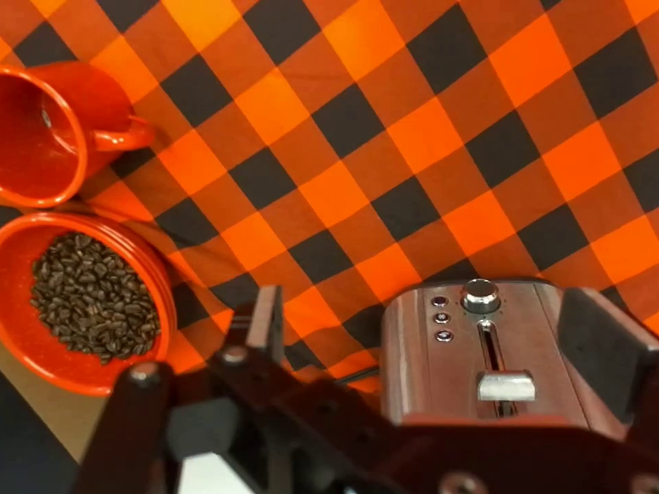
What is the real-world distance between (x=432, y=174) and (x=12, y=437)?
794mm

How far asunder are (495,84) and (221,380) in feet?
0.980

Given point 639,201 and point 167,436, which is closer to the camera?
point 167,436

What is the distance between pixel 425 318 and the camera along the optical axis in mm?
372

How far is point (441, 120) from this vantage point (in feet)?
1.161

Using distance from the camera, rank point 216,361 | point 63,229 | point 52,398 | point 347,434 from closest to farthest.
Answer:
point 347,434
point 216,361
point 63,229
point 52,398

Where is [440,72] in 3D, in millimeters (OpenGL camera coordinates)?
(74, 117, -339)

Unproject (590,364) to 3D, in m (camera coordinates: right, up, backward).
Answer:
(0.074, -0.034, -0.145)

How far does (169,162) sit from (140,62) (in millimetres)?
76

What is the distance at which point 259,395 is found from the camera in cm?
10.2

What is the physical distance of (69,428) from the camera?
87.8 centimetres

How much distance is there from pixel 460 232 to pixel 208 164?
205mm

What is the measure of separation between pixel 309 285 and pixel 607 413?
0.238 meters

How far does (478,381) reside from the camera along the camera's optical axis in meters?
0.287

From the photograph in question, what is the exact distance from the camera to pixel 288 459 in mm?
94

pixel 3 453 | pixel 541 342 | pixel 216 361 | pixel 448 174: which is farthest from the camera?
pixel 3 453

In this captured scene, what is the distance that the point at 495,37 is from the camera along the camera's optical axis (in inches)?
12.77

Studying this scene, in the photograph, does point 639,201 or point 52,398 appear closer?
point 639,201

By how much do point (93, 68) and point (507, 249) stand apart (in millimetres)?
338

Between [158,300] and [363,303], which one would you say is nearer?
[158,300]

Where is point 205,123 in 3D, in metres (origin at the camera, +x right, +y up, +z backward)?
(-0.094, 0.094, -0.383)

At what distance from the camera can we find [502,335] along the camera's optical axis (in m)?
0.339

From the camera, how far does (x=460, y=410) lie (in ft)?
0.982
